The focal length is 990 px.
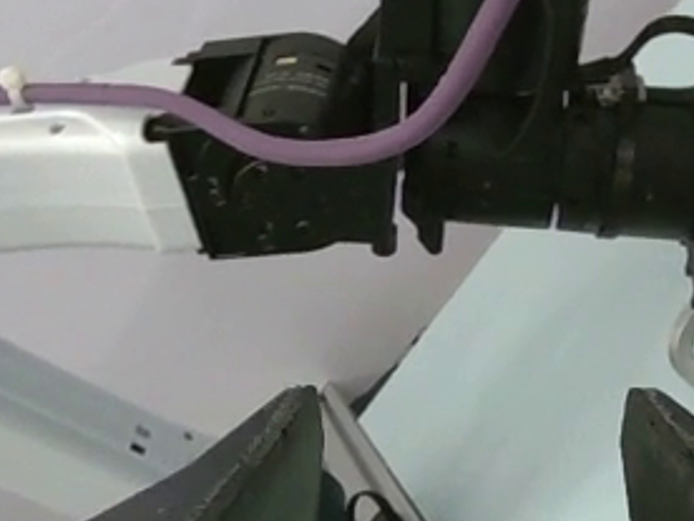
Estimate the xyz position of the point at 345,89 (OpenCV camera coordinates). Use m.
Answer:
(0.000, -0.058, 0.341)

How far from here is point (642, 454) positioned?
12.6 centimetres

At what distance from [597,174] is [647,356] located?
0.870 ft

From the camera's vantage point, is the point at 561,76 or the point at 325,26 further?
the point at 325,26

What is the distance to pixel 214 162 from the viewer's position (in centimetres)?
33.7

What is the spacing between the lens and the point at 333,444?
81.3 cm

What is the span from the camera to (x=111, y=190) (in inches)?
13.95

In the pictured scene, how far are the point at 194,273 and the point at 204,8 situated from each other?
207mm

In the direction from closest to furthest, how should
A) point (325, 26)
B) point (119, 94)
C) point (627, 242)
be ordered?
1. point (119, 94)
2. point (627, 242)
3. point (325, 26)

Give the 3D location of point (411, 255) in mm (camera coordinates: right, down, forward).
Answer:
(58, -4, 865)

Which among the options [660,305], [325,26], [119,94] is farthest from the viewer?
[325,26]

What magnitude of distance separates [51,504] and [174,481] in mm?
420

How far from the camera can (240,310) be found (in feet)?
2.75

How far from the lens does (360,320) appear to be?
86.5cm

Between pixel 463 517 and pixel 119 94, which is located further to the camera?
pixel 463 517

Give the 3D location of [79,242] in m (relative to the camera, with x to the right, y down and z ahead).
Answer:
(-0.096, -0.006, 0.374)

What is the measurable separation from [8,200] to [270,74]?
105 millimetres

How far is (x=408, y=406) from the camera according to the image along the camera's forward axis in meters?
0.76

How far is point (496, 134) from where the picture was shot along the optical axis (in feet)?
1.08

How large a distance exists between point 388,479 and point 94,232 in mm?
402

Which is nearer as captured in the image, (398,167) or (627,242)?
(398,167)

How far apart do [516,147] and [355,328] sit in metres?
0.55

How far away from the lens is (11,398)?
474 millimetres
